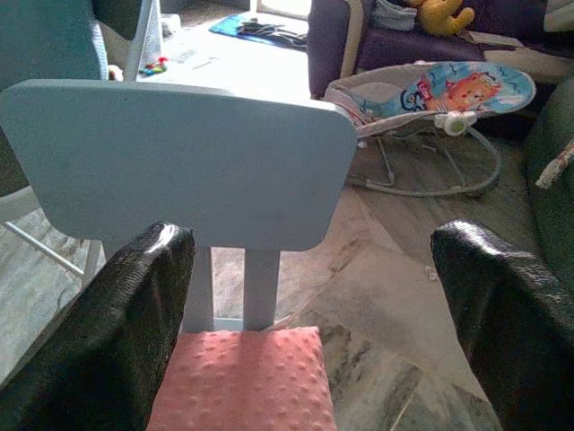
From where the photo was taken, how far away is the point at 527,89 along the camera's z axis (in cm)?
106.0

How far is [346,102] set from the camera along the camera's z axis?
1217 millimetres

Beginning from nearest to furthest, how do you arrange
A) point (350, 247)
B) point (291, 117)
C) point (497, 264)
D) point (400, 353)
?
point (497, 264)
point (291, 117)
point (400, 353)
point (350, 247)

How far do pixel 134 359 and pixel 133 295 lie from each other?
0.037 feet

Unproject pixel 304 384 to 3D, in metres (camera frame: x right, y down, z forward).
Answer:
(0.022, 0.201, 0.426)

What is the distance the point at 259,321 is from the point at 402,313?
20.37 inches

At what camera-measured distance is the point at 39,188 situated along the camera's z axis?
38.7 centimetres

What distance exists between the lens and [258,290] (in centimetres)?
47.5

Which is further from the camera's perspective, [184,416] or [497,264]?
[184,416]

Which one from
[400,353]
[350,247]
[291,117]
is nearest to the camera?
[291,117]

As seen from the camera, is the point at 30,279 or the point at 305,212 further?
the point at 30,279

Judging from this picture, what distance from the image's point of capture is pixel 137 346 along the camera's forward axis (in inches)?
2.59

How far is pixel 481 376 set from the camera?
0.080 meters

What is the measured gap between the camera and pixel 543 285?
0.065m

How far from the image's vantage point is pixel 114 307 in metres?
0.061

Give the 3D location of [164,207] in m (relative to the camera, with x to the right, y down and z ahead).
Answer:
(-0.133, -0.006, 0.399)

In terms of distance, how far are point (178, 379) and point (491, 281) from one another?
40.8cm

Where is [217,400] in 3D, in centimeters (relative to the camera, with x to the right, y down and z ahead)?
(-7.4, 20.3, 39.5)

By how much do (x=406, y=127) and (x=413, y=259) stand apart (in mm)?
393

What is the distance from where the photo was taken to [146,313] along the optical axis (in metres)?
0.070

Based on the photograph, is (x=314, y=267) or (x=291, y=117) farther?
(x=314, y=267)

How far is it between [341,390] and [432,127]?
2.562 ft

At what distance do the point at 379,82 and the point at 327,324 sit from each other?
0.863 metres
